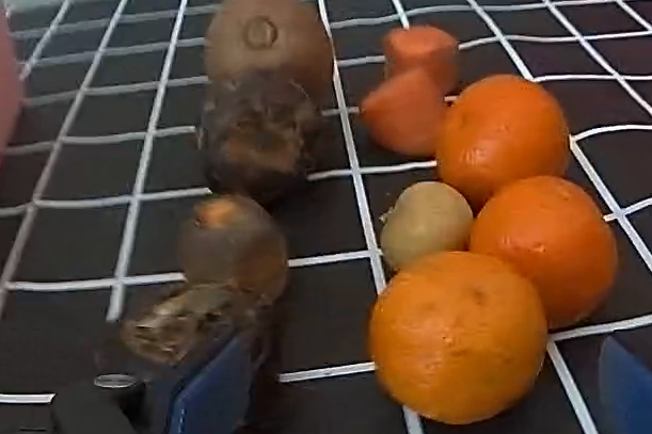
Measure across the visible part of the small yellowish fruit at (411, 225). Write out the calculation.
Real size ≈ 2.7 cm
Endpoints: (379, 237), (468, 205)
Size in the image = √((468 - 379)² + (237 - 205)²) = 95 px
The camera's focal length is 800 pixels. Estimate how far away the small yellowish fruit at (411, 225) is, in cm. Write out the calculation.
Depth = focal length × real size / size in the image = 800 × 2.7 / 95 = 22.7 cm
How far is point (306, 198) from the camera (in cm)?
27.5
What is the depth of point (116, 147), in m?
0.311
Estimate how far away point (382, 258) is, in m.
0.247
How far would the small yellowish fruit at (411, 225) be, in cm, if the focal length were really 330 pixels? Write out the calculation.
Depth = focal length × real size / size in the image = 330 × 2.7 / 95 = 9.4 cm
